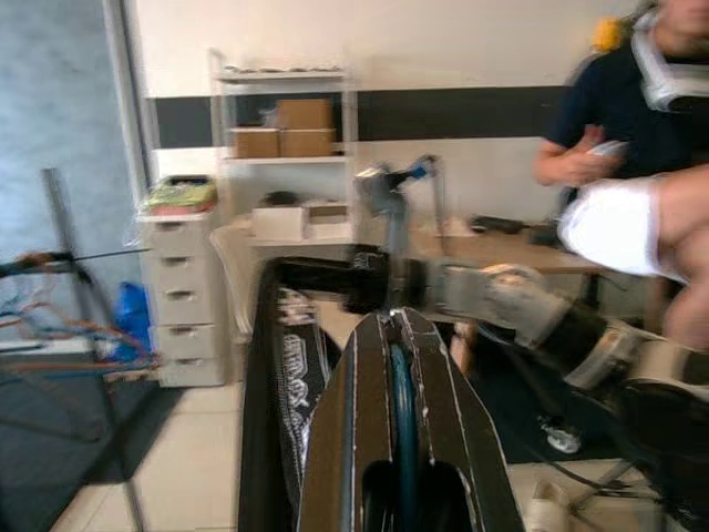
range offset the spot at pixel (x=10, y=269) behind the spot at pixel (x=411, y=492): 60.6 cm
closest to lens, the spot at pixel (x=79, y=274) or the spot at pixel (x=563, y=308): the spot at pixel (x=563, y=308)
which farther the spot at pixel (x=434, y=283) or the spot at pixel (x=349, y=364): the spot at pixel (x=434, y=283)
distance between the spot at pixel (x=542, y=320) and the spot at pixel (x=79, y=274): 79.6 cm
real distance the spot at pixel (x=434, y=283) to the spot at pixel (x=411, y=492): 33.8 cm
